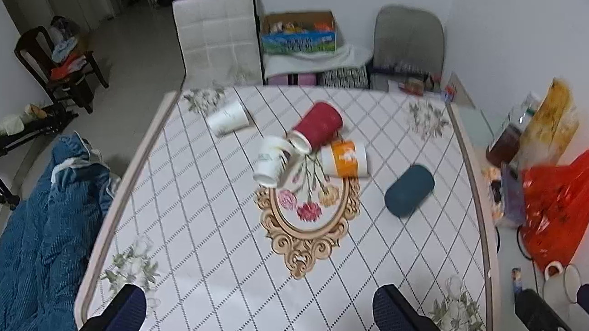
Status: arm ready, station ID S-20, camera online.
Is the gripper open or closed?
The gripper looks open, with its dark tips spread apart.
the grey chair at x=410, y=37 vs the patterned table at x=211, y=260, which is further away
The grey chair
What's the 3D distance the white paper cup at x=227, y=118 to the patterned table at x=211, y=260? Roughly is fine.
13 inches
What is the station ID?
S-20
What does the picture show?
Several cups and a dark rounded object lie on a table with a white diamond-patterned, floral cover, with chairs and household items around it.
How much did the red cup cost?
Can't tell from a photo.
